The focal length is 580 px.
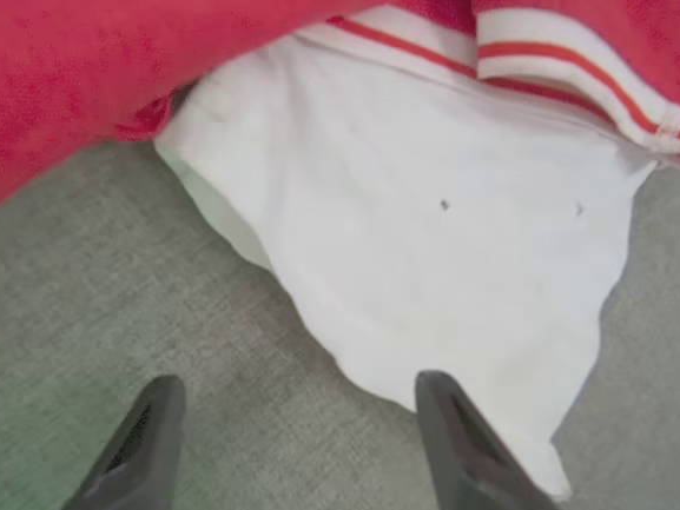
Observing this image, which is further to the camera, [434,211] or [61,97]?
[434,211]

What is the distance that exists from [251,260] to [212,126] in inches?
1.23

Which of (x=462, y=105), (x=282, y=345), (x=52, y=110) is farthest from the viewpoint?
(x=462, y=105)

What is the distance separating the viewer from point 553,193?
17.7cm

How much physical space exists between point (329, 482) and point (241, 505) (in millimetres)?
21

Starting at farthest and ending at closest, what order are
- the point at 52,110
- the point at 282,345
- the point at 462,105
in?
the point at 462,105 → the point at 282,345 → the point at 52,110

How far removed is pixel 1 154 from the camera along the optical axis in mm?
99

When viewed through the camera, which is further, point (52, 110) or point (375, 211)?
point (375, 211)

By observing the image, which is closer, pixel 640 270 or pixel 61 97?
pixel 61 97

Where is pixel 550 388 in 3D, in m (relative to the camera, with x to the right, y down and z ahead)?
(0.059, 0.038, 0.165)

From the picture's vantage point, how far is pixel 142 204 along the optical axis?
127 millimetres

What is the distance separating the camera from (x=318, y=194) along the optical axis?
144 millimetres

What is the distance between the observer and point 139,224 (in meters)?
0.126

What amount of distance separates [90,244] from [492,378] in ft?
0.349

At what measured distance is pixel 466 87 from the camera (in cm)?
17.0

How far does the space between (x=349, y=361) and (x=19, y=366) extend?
2.83 inches

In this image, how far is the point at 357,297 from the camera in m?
0.144

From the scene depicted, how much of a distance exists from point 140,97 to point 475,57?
0.328 ft

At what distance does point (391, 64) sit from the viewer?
0.160 metres

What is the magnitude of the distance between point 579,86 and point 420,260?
70 millimetres

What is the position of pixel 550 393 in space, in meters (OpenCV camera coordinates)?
(0.059, 0.039, 0.165)

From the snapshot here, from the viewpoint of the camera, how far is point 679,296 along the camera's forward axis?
0.199 metres

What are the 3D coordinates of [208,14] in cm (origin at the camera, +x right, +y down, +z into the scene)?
(-2.6, -4.8, 11.9)
